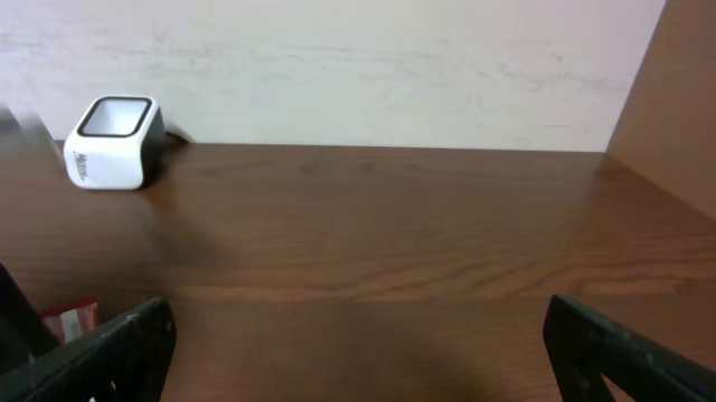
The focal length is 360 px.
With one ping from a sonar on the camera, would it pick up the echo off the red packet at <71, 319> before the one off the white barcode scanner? Yes
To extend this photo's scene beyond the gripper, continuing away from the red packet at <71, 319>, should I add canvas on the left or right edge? Right
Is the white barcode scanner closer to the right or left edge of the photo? Left
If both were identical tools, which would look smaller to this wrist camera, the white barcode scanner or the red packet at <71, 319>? The white barcode scanner
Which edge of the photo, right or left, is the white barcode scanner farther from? Right
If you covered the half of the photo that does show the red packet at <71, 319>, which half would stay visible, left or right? Right
